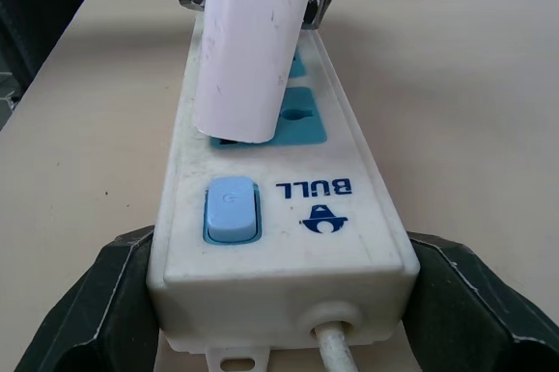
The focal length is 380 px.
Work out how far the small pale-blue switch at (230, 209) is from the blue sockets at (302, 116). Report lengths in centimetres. 4.8 cm
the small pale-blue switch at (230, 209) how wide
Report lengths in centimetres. 1.2 cm
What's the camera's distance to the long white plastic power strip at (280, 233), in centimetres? 8.3 cm
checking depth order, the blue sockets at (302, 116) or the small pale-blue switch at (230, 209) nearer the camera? the small pale-blue switch
